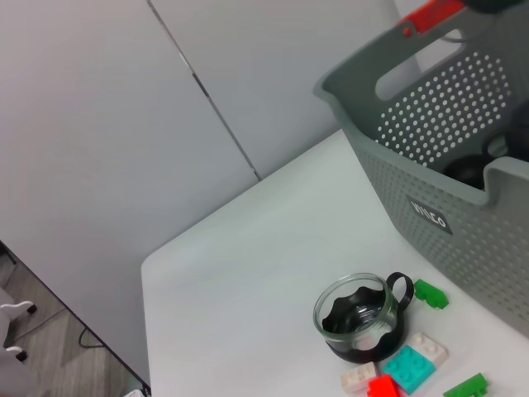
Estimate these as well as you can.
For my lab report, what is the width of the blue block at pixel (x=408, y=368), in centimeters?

About 3.2 cm.

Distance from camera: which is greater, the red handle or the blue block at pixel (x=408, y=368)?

The red handle.

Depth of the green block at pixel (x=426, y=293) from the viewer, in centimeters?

About 46.0 cm.

